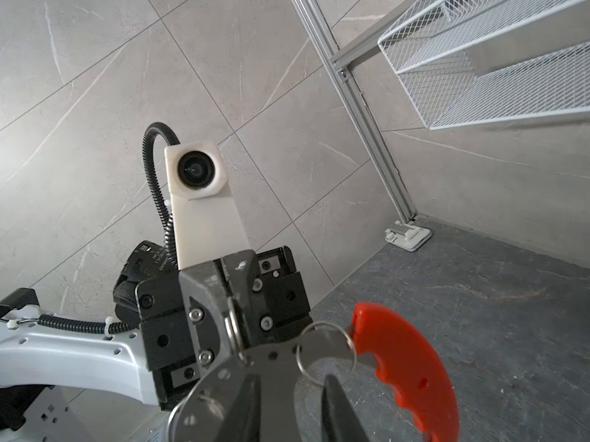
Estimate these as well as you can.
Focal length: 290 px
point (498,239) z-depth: 58 cm.
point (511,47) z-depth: 37 cm.
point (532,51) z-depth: 35 cm.
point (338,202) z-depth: 79 cm.
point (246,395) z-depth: 8 cm.
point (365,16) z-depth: 55 cm.
